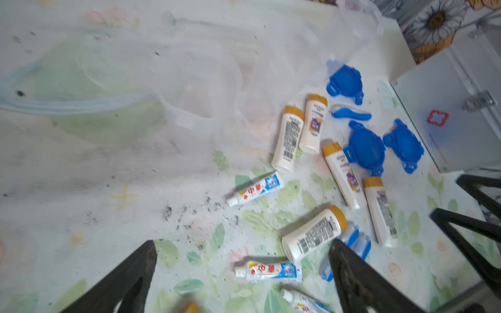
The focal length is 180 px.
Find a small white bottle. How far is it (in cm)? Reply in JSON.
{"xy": [383, 221], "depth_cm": 32.1}
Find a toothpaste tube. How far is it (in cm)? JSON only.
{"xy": [270, 184], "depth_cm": 29.2}
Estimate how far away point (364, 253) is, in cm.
30.2
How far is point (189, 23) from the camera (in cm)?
34.6
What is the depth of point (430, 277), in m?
0.345
